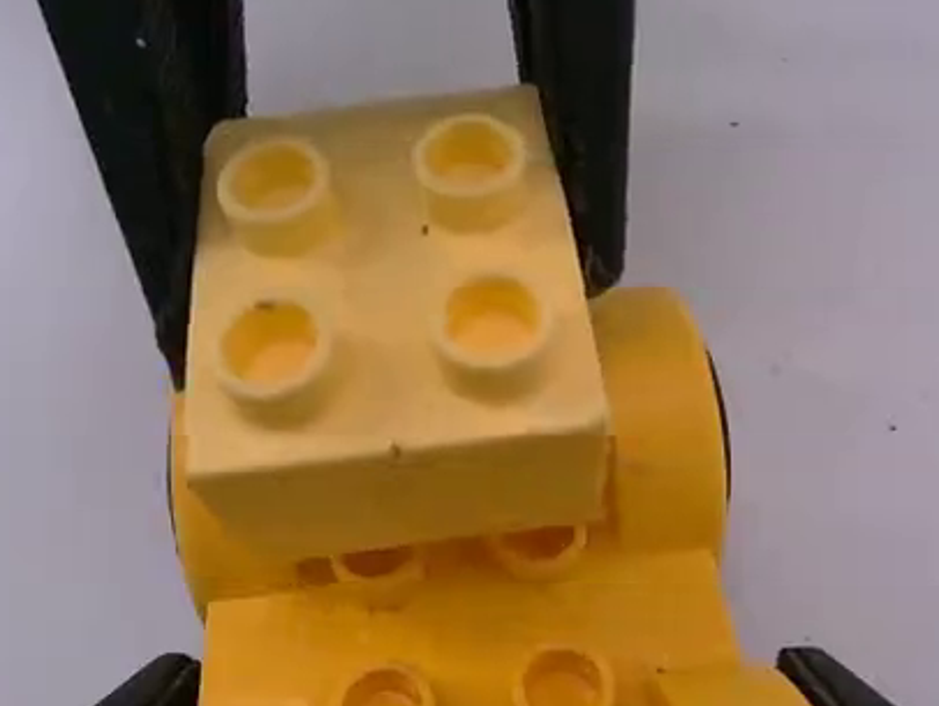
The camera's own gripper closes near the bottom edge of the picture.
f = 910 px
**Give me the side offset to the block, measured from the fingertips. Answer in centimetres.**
left 0.9 centimetres

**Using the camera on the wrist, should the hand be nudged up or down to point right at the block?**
up

